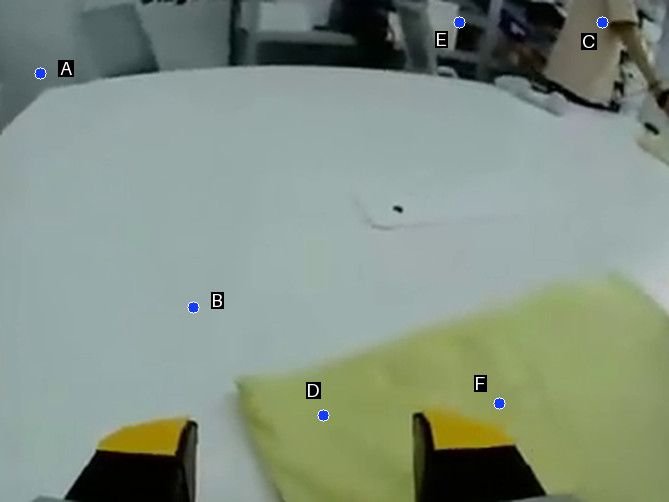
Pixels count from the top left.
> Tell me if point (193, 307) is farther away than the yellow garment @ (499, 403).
yes
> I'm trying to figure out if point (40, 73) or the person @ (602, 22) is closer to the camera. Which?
the person @ (602, 22)
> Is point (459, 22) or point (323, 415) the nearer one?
point (323, 415)
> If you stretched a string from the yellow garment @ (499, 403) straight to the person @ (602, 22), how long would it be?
155.1 cm
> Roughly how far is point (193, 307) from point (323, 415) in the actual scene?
10.6 cm
